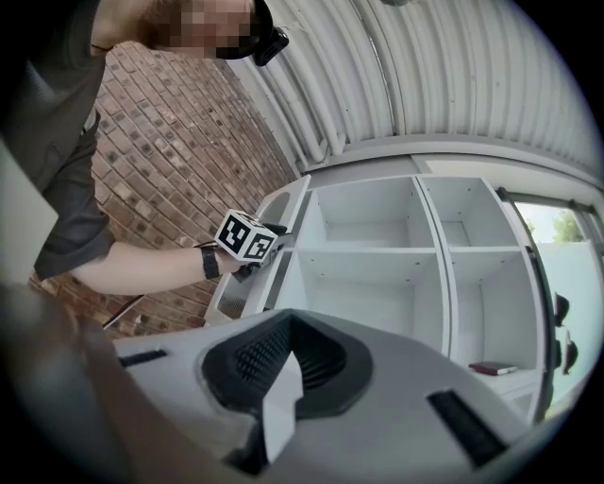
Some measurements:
**Question:** Could you estimate how far the surface at 307,244 is from the camera?
(A) 0.524 metres
(B) 1.153 metres
(C) 0.238 metres
**Answer:** A

**Question:** How far into the scene is the surface at 375,267, counting from the camera?
(A) 0.399 metres
(B) 0.757 metres
(C) 0.210 metres
**Answer:** A

**Question:** What's the depth to the surface at 395,186?
(A) 2.032 metres
(B) 4.206 metres
(C) 0.474 metres
(D) 0.982 metres
**Answer:** C

**Question:** I want to know how far the surface at 323,180 is from the camera.
(A) 1.259 metres
(B) 0.588 metres
(C) 0.275 metres
**Answer:** A

**Question:** Need to know if the surface at 194,168 is further from the camera than the surface at 308,160.
(A) Yes
(B) No
**Answer:** B

**Question:** Give the depth of the surface at 180,199 relative to the camera.
(A) 0.480 metres
(B) 0.255 metres
**Answer:** A

